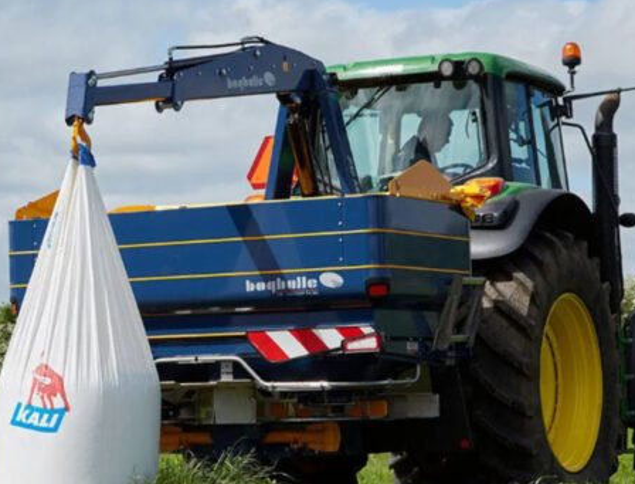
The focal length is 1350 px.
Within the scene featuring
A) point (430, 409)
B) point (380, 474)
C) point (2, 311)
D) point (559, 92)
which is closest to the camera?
point (430, 409)

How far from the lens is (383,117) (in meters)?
8.74

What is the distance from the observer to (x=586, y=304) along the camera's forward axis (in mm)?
8497

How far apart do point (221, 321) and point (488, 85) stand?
2479 millimetres

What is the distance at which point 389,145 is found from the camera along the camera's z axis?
864 centimetres

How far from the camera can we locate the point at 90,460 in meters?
6.24

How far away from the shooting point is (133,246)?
24.4ft

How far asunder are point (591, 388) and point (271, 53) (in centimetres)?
306

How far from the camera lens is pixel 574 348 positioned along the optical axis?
28.3 ft

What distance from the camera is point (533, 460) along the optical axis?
760cm

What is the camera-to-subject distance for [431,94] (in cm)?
860

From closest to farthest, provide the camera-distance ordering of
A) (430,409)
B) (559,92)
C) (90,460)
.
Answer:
1. (90,460)
2. (430,409)
3. (559,92)

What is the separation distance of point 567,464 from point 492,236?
164cm

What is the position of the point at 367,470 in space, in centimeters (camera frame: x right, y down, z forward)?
(48, 219, 1301)

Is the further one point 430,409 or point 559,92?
point 559,92

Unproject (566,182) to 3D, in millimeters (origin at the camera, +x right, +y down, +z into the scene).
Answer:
(1825, -437, 9901)

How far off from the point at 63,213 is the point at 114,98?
121 centimetres

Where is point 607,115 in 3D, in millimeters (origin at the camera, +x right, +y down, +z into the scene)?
(2190, -953, 10186)

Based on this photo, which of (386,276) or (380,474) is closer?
(386,276)

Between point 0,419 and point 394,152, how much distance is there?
3.24 meters

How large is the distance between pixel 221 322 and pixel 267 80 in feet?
4.48

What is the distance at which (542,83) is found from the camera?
934cm
